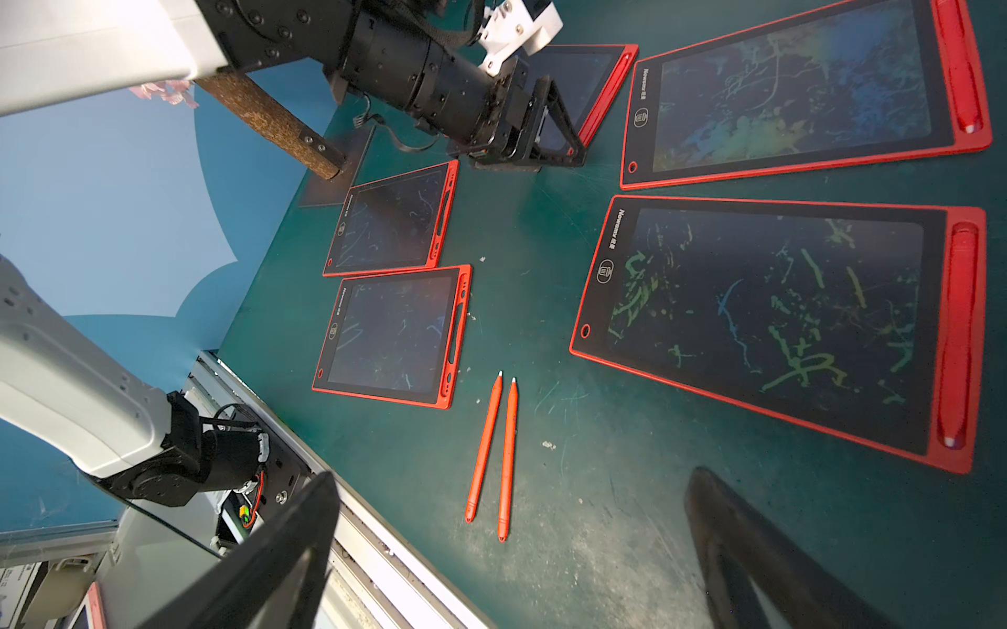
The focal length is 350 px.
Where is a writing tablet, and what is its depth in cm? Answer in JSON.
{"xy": [809, 313], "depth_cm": 23.3}
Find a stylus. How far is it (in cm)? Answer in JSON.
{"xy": [498, 387], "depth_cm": 32.7}
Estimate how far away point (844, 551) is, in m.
0.193
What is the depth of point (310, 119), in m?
0.682
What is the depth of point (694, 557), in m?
0.223
